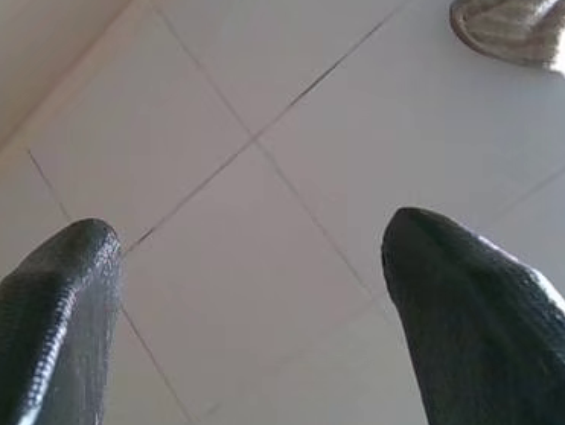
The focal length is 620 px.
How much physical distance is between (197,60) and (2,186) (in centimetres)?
32.4

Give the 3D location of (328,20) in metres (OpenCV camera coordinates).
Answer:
(0.043, -0.185, 0.599)

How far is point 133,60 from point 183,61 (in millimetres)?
71

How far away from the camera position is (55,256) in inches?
3.01

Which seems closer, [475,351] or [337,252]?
[475,351]

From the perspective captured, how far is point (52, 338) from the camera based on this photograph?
6.2cm

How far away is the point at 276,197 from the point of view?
0.624m

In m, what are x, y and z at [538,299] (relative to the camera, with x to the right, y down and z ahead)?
(0.028, 0.009, 0.072)

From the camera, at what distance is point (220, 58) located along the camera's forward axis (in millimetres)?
645

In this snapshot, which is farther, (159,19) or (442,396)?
(159,19)

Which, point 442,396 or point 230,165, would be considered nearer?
point 442,396

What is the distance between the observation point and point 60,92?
73.8 centimetres

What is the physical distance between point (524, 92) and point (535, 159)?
56mm

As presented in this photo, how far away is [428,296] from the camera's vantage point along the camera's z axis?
0.292ft

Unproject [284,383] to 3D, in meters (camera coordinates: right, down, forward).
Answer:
(0.000, 0.170, 0.625)

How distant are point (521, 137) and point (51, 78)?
1.712ft

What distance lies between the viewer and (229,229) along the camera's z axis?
2.114 feet

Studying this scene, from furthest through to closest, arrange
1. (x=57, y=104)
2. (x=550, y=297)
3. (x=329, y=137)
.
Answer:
(x=57, y=104) → (x=329, y=137) → (x=550, y=297)

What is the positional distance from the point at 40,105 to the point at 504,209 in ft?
1.795

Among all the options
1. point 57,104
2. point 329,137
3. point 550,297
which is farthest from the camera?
point 57,104

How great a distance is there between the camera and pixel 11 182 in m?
0.765

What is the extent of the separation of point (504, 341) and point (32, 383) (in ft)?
0.160

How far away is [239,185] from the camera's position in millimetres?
639
